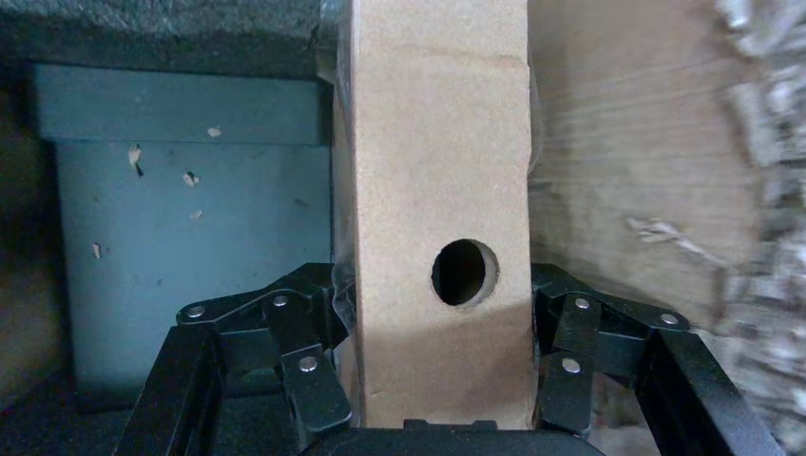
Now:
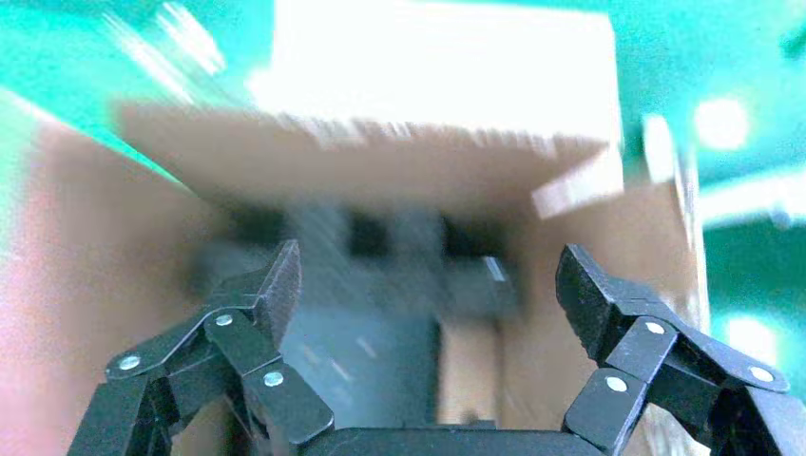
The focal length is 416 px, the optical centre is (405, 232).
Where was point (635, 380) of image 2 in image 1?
on the gripper
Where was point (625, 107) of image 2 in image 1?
out of view
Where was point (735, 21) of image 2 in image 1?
out of view
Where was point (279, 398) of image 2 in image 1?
on the gripper
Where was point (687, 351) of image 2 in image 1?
on the gripper
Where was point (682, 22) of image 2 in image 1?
out of view
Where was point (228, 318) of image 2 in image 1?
on the gripper
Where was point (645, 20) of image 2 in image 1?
out of view
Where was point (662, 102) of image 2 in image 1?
out of view
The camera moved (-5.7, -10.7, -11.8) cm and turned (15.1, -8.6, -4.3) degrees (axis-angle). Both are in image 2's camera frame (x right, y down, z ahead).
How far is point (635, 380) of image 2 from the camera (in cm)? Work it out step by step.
Same point in image 1: it moves with the camera, so can't triangulate
Depth by eye ~ 8.2 cm
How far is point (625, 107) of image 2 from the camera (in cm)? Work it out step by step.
Same point in image 1: out of view, so can't triangulate
Depth by eye ~ 45.4 cm
